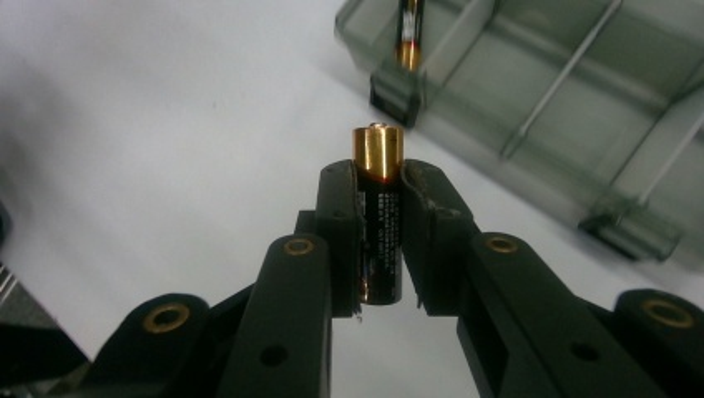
closer one? point x=412, y=179 / point x=102, y=332
(A) point x=102, y=332
(B) point x=412, y=179

(B) point x=412, y=179

The battery at x=379, y=218 and point x=251, y=90: how much farther off is the second one?
(A) 13 cm
(B) 21 cm

(A) 13 cm

Could you tell me how far apart point x=251, y=90 and point x=412, y=179 really are?
(A) 16 cm
(B) 10 cm
(C) 6 cm

(A) 16 cm

What is the distance between the battery at x=379, y=218 and point x=289, y=98, measured point to point?
(A) 14 cm
(B) 27 cm

(A) 14 cm

Please report the distance between the lens and point x=113, y=249.
(A) 73 cm
(B) 49 cm
(C) 22 cm
(D) 33 cm

(C) 22 cm

I'd like the distance from the camera to point x=331, y=88.
(A) 3 cm
(B) 11 cm
(C) 21 cm
(D) 6 cm

(C) 21 cm

How far away does point x=495, y=261 sit from the point where this was shot?
(A) 32 cm
(B) 14 cm
(C) 7 cm

(C) 7 cm

Is point x=289, y=98 in excess of 30 cm from the lens?
(A) No
(B) Yes

(A) No

